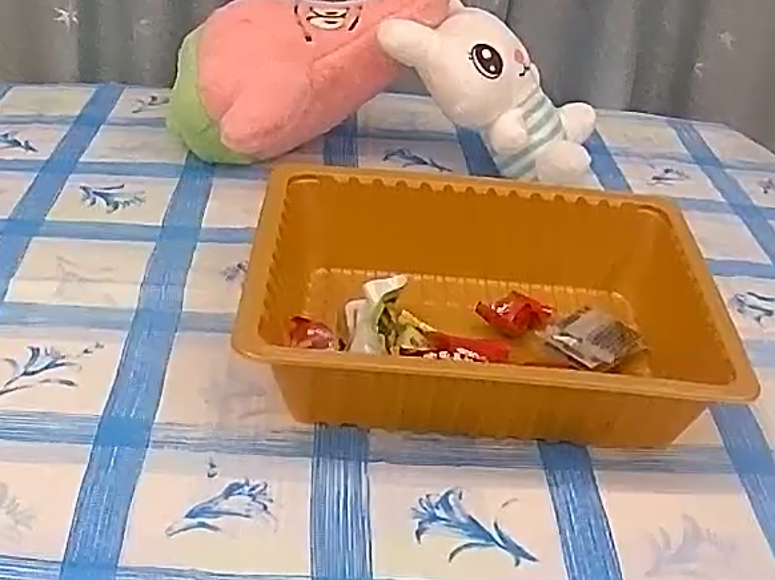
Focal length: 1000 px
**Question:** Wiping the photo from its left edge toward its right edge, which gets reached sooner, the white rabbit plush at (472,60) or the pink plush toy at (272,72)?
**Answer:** the pink plush toy

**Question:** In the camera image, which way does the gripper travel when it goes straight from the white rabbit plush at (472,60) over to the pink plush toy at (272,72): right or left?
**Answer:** left

